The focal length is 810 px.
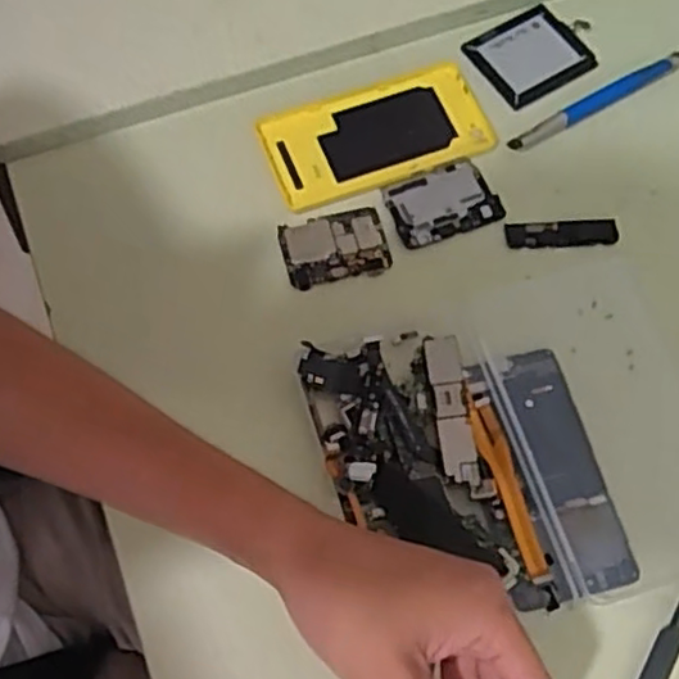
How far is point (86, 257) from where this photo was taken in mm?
516

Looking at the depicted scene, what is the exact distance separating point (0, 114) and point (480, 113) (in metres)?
0.305

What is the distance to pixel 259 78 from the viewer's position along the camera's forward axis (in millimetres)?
544

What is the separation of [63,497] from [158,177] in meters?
0.210

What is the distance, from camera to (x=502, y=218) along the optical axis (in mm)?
506

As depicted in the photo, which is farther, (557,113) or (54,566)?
(557,113)

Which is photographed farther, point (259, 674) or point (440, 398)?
point (440, 398)

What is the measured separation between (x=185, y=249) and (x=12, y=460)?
18.6cm

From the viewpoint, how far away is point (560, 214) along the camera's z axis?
50.6 centimetres

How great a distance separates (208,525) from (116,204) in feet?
0.863

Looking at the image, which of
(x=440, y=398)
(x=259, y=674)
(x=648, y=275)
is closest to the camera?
(x=259, y=674)

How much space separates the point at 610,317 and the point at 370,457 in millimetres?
168

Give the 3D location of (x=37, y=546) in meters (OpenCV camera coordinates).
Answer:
(-0.186, 0.127, 0.481)

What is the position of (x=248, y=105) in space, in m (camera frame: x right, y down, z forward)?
(-0.060, -0.151, 0.541)

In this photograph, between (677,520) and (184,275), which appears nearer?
(677,520)

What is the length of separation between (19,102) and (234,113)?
0.135 m

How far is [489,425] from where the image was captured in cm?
43.9

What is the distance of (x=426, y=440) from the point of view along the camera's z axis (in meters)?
0.435

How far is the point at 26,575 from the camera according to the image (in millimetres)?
473

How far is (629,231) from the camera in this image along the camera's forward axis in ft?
1.672

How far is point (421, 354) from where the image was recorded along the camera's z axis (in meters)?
0.458

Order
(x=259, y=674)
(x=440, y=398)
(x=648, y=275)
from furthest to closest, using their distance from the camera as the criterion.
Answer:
(x=648, y=275) > (x=440, y=398) > (x=259, y=674)

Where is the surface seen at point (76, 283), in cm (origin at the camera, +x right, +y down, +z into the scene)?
(-16.7, -3.6, 51.2)
